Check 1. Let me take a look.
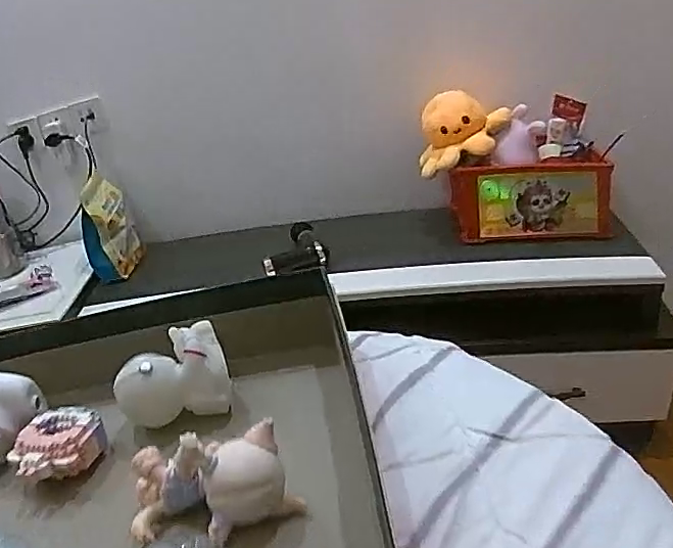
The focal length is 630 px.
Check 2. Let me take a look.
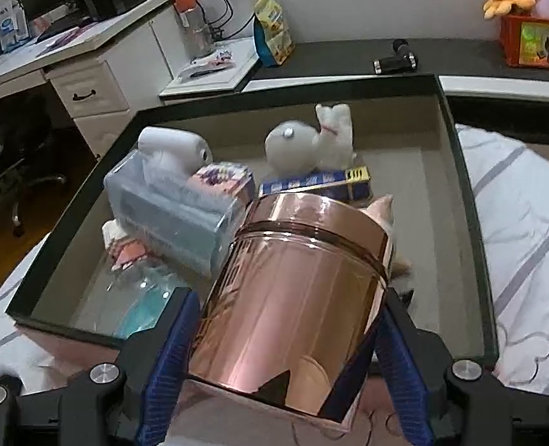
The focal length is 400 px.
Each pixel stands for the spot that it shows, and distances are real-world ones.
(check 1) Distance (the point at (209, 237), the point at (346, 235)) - 0.3 m.
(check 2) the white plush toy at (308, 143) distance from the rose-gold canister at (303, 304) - 0.2 m.
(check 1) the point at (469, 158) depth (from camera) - 1.2 m.
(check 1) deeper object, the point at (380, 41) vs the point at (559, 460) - The point at (380, 41).
